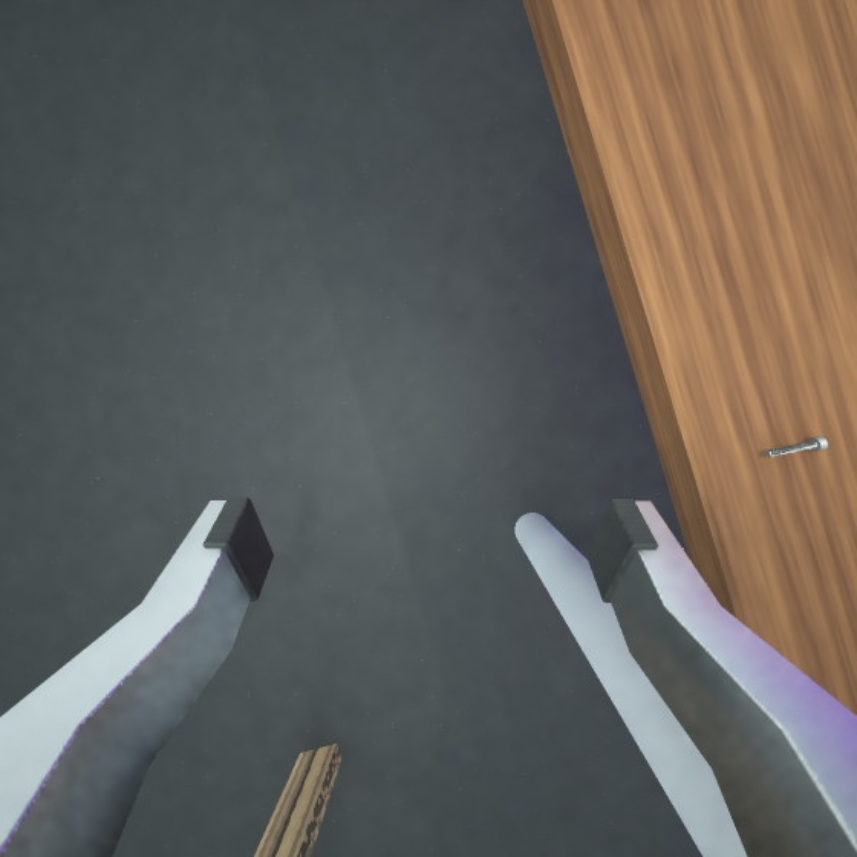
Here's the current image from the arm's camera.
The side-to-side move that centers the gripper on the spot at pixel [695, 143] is 106 millimetres to the right.
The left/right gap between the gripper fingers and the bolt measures 150 millimetres to the right.
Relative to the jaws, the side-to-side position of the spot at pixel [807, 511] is 152 millimetres to the right.
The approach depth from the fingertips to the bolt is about 51 millimetres.
